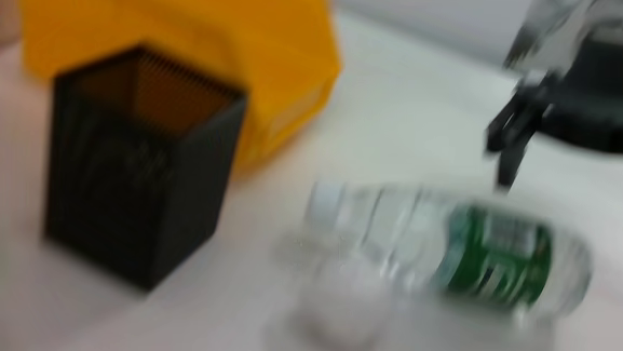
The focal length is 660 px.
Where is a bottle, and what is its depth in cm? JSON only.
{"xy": [428, 240], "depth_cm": 40.0}
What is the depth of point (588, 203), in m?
0.59
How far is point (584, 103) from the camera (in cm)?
41.1
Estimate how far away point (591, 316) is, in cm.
45.0
